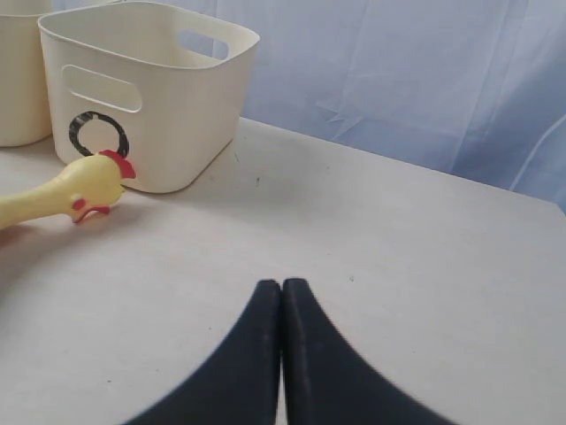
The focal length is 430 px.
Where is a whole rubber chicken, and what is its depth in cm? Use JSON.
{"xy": [87, 186], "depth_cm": 37.8}
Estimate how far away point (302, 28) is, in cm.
72.2
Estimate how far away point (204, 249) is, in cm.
40.1
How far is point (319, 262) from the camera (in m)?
0.418
